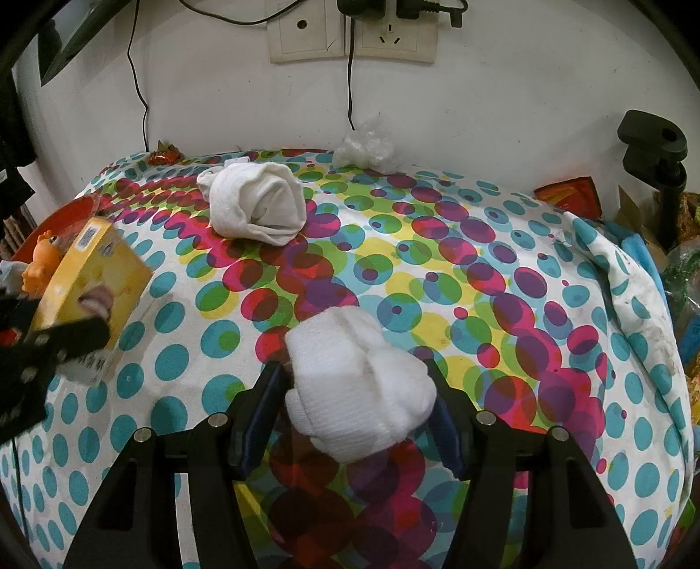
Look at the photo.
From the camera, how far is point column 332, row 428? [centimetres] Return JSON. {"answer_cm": 7.1}
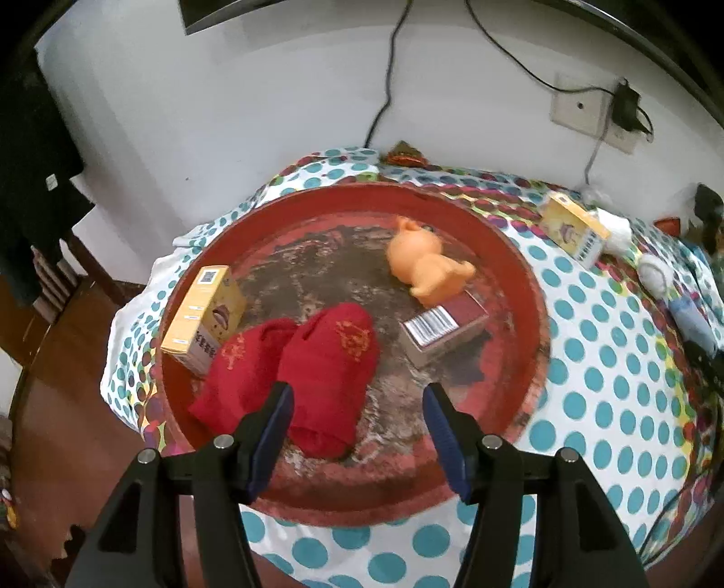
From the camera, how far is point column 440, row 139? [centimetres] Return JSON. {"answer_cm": 35.6}
